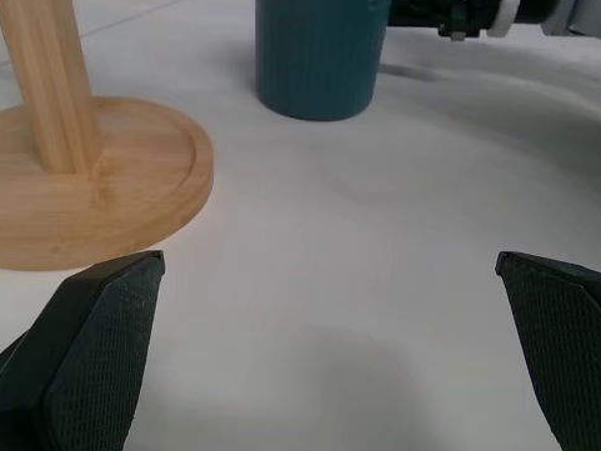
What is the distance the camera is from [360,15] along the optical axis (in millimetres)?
256

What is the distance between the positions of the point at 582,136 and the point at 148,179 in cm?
27.3

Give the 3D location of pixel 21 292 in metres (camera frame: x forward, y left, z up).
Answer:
(0.180, 0.104, -0.025)

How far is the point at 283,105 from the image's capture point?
29.3 centimetres

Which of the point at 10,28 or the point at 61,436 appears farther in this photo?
the point at 10,28

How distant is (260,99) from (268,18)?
5.4 cm

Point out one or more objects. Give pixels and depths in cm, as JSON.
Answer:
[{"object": "mug", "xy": [325, 20], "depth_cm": 25.4}]

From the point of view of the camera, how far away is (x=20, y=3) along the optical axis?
17.2 cm

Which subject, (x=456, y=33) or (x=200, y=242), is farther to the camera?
(x=456, y=33)

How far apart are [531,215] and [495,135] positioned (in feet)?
0.269

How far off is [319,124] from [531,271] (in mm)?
214

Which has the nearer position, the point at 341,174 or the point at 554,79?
the point at 341,174

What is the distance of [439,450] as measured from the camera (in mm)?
141

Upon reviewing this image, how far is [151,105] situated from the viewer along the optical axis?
274mm

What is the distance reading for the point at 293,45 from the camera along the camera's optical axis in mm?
266

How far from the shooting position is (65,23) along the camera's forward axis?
0.185 m

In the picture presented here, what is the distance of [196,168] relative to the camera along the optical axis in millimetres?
234

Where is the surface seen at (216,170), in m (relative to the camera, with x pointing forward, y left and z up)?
(0.249, 0.042, 0.028)
